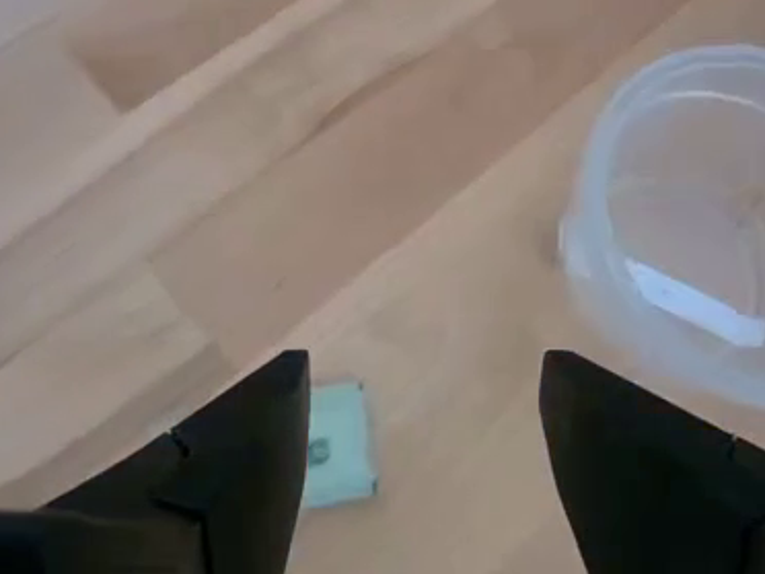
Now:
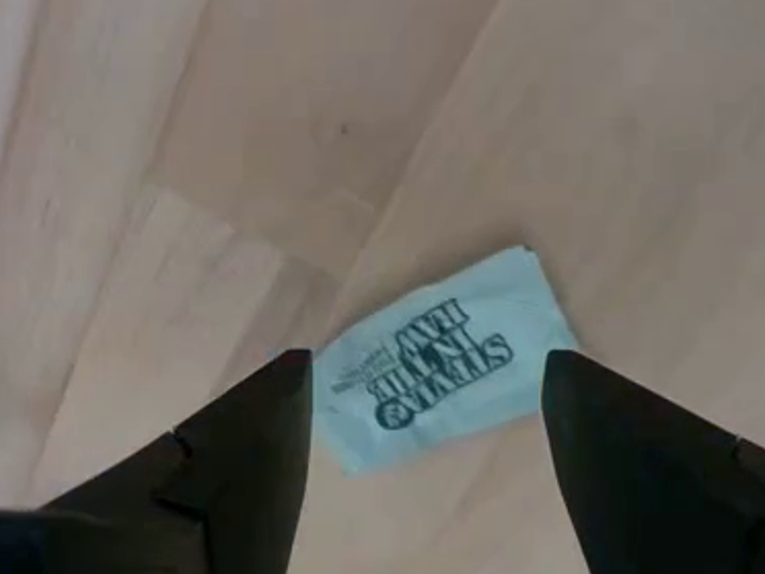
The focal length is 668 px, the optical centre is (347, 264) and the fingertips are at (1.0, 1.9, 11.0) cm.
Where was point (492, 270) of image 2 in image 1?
[334, 393]
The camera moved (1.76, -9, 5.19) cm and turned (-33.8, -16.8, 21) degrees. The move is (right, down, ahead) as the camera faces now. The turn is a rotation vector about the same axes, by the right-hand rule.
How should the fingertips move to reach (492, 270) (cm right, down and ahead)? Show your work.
In image 1: (334, 393)
Lens distortion: small
With the camera's turn undone = (334, 393) rotated by (33.8, 16.8, -21) degrees = (516, -60)
Disparity in y = -60 − 270 = -330 px
Pixels from centre = -60 − 264 = -324 px
Depth = (focal length × move down − pixels from centre × move ahead) ÷ disparity = (668 × (-9) − (-324) × 5.19) ÷ (-330) = (-6012 − (-1681.56)) ÷ (-330) = -4330.44 ÷ (-330) = 13.1 cm
Right of the camera = (x − centre x) × depth ÷ focal length = (492 − 347) × 13.1 ÷ 668 = 2.8 cm
Down from the camera = (y − centre y) × depth ÷ focal length = (270 − 264) × 13.1 ÷ 668 = 0.1 cm
From the fingertips = (right, down, depth) − fingertips = (2.8, 0.1, 13.1) − (1.0, 1.9, 11.0) = (1.8, -1.8, 2.1) cm
Between the fingers? no
